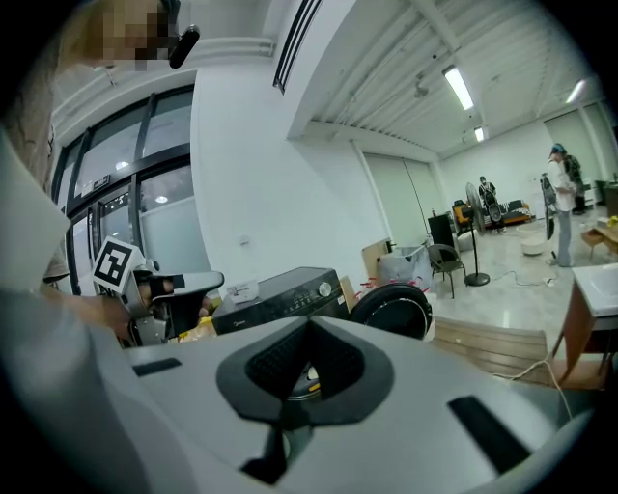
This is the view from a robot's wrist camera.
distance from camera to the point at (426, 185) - 11 feet
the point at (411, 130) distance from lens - 7 feet
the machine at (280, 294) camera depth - 2 feet
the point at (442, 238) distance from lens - 7 feet
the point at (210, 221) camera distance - 4 feet
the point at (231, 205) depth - 4 feet
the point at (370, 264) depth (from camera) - 6 feet
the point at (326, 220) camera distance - 6 feet
